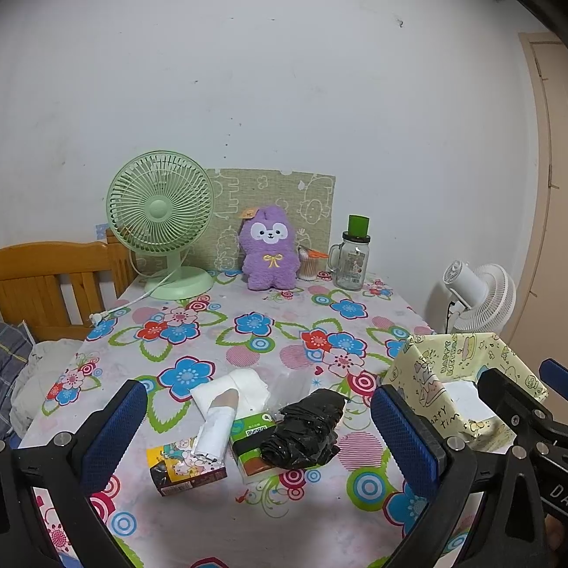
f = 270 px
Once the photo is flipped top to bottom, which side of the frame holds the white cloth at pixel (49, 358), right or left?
Left
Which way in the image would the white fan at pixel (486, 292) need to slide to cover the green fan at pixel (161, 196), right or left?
Left
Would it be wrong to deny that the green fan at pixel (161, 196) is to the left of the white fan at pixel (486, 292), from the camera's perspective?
Yes
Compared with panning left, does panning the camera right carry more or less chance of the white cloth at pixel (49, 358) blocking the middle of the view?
Less
